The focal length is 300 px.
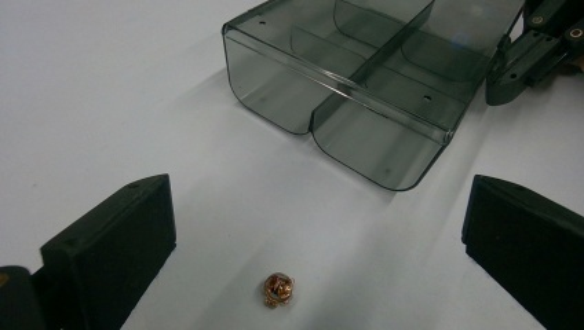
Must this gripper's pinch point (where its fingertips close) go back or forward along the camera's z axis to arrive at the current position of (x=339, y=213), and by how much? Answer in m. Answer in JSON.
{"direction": "forward", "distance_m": 0.038}

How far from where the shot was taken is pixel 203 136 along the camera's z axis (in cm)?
17.4

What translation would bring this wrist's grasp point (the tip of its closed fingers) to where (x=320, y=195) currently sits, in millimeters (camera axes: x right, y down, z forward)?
(5, 9, 43)

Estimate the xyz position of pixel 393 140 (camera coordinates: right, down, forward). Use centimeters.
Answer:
(4.4, -1.1, 13.1)

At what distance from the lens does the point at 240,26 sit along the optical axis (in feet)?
0.54

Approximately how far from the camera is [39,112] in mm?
175

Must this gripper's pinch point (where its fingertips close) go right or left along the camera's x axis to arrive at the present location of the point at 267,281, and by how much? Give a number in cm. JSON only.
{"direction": "left", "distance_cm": 2.0}

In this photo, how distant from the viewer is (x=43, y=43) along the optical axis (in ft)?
0.70

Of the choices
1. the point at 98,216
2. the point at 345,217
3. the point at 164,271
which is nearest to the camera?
the point at 98,216

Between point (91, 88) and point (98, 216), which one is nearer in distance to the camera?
point (98, 216)

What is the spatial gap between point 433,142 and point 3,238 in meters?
0.19

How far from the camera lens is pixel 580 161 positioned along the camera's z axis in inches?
7.39

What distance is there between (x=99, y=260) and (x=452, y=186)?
0.552 feet

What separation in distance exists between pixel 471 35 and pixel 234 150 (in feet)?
0.71

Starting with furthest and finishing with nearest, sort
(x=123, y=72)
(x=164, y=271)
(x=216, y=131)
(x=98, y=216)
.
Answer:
(x=123, y=72)
(x=216, y=131)
(x=164, y=271)
(x=98, y=216)

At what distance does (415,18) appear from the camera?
225 mm

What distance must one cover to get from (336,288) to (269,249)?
0.112 ft

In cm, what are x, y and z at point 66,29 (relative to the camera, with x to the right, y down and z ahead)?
(-17.3, -10.4, 22.7)

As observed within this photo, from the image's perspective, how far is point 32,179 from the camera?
14.8cm

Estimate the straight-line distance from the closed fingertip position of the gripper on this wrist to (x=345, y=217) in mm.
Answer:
45

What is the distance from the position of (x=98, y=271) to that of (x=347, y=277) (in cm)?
10.1

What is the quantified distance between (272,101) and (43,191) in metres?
0.12

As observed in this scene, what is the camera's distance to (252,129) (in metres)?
0.18

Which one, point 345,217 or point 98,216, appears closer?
point 98,216

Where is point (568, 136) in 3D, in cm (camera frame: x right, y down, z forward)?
(18.7, -1.9, 20.1)

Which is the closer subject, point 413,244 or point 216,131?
point 413,244

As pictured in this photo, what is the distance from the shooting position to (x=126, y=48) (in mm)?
219
